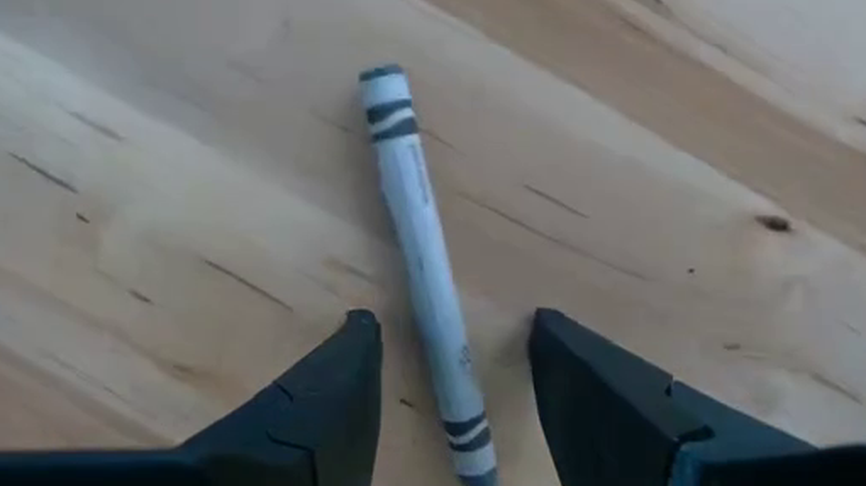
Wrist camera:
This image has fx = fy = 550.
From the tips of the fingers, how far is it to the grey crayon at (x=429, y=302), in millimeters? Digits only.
11

